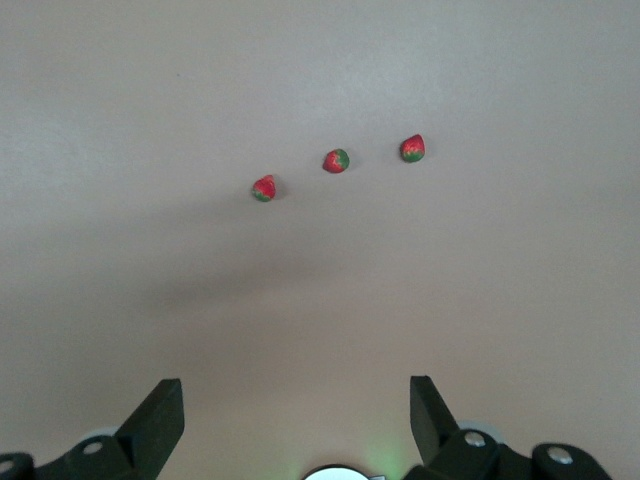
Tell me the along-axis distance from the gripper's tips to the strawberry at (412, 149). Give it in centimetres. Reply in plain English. To be level with the strawberry at (412, 149), the gripper must still advance 36.5 cm.
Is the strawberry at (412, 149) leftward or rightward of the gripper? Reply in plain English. To bring the tool in line with the strawberry at (412, 149), nudge it right.
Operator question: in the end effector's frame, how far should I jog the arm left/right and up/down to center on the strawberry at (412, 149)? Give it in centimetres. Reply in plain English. The in-plane displacement from the gripper axis to the strawberry at (412, 149) amounts to 13.3 cm right and 14.0 cm up.
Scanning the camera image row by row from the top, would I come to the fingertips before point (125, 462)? Yes.
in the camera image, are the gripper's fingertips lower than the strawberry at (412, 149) Yes.
